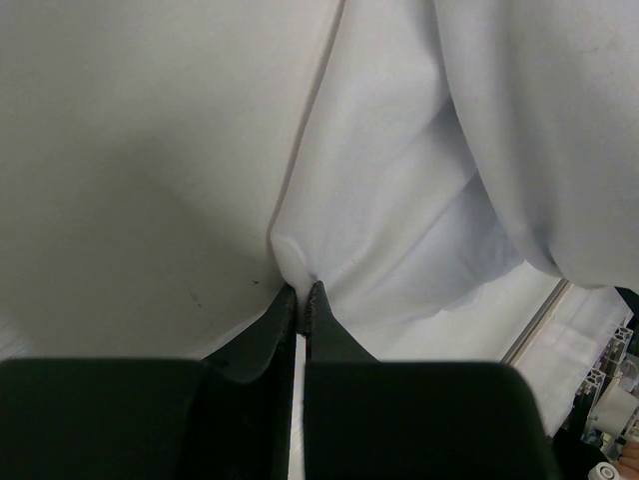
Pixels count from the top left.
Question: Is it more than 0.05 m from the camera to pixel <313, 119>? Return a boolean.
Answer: true

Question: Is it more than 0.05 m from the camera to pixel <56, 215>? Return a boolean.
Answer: true

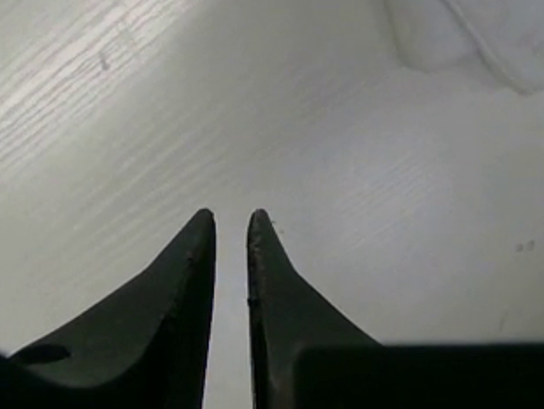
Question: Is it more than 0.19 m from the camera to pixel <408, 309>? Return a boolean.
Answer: true

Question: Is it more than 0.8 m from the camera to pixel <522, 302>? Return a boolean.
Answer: false

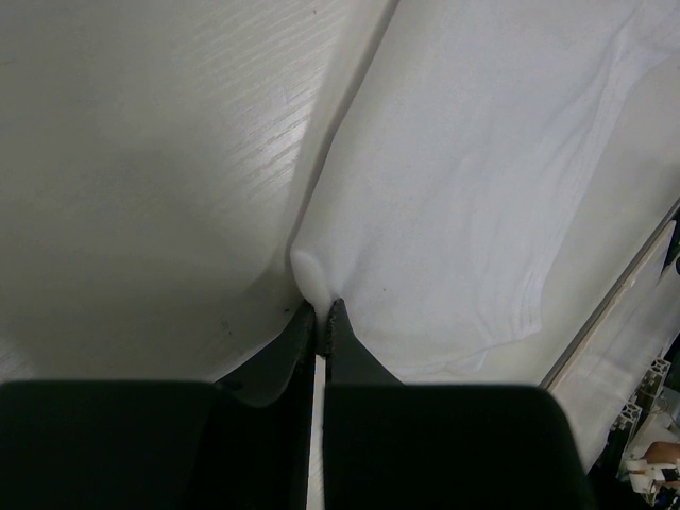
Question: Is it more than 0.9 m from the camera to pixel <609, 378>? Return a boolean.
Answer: false

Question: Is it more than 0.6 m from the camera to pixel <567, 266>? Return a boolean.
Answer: false

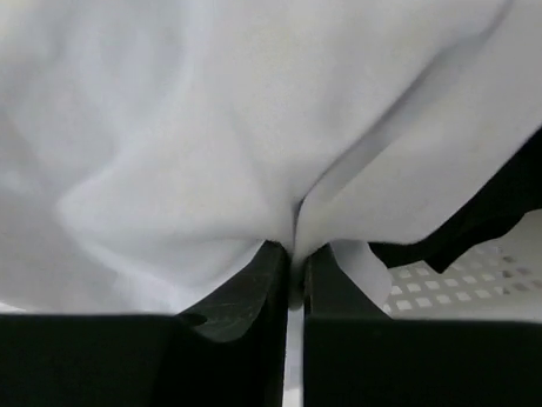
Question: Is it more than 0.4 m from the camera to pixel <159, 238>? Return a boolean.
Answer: false

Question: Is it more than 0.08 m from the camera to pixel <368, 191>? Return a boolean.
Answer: true

